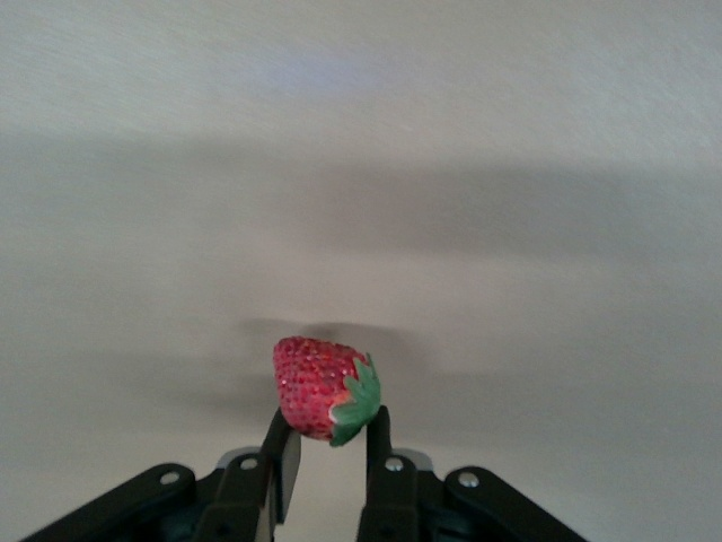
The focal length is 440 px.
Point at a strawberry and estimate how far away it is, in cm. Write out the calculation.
Position in the image: (327, 381)
Endpoints: (276, 383), (379, 403)
Apparent span = √((379 − 276)² + (403 − 383)²) = 105 px
True span ≈ 3.5 cm
Distance = focal length × true span / apparent span = 440 × 3.5 / 105 = 14.7 cm
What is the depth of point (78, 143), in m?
0.15
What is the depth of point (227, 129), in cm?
14.9
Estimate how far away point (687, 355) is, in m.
0.17
